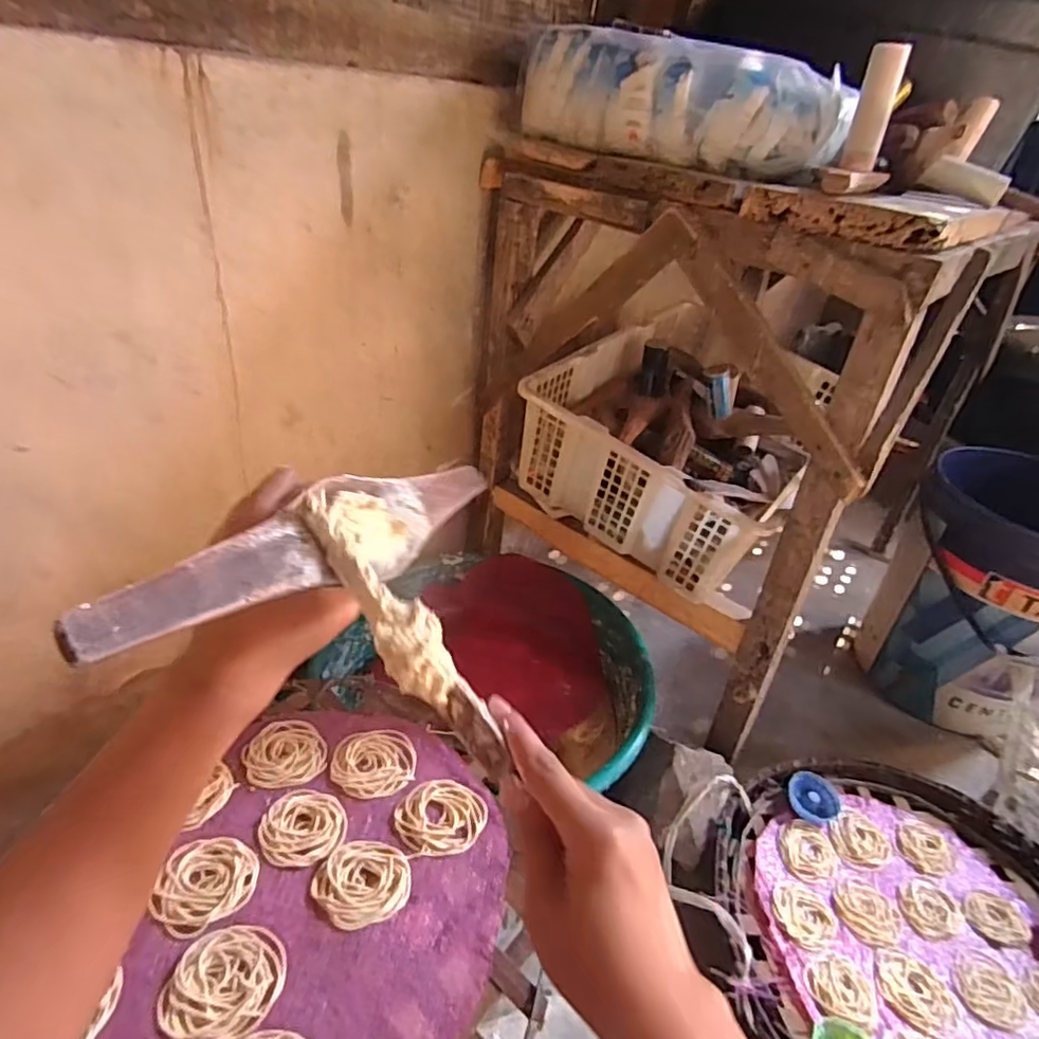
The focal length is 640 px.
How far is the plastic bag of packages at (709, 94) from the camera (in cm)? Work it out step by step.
Edges: (525, 73), (848, 133)
Physical size parallel to the image plane ≈ 37.0 cm
Apparent size = √((848 - 525)² + (133 - 73)²) = 329 px
Distance from the camera = focal length · physical size / apparent size = 640 · 37.0 / 329 = 72.0 cm
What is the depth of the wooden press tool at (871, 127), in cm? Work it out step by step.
Edges: (908, 43), (843, 195)
Physical size parallel to the image plane ≈ 16.5 cm
Apparent size = √((908 - 843)² + (195 - 43)²) = 165 px
Distance from the camera = focal length · physical size / apparent size = 640 · 16.5 / 165 = 64.0 cm
